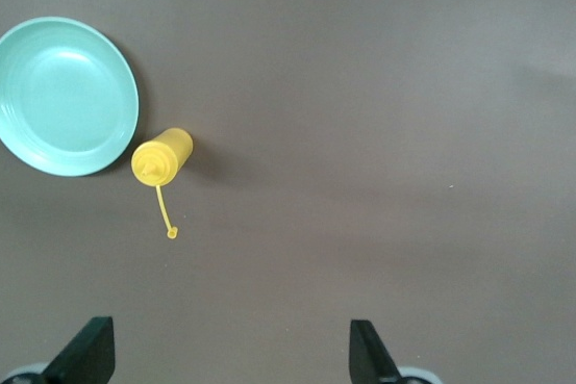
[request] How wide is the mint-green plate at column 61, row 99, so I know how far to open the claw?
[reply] 203 mm
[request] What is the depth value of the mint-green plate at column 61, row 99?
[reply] 539 mm
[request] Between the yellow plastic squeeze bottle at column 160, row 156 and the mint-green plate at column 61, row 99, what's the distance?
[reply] 226 mm
